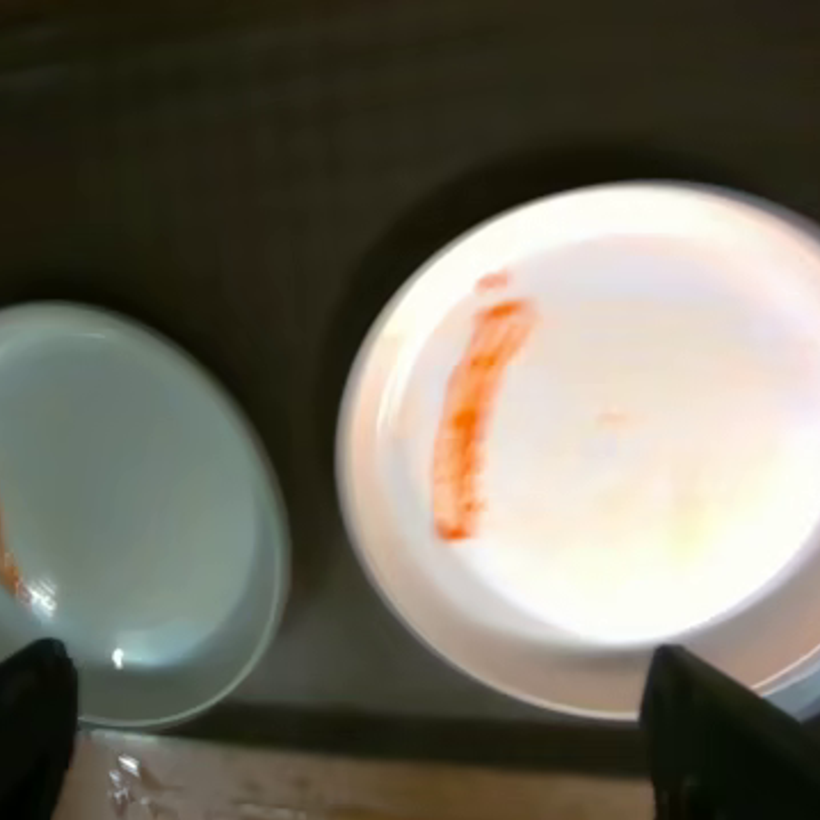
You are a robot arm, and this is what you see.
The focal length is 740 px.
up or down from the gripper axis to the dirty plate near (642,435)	down
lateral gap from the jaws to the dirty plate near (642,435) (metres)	0.103 right
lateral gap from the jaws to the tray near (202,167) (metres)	0.061 left
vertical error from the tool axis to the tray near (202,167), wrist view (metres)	0.037 up
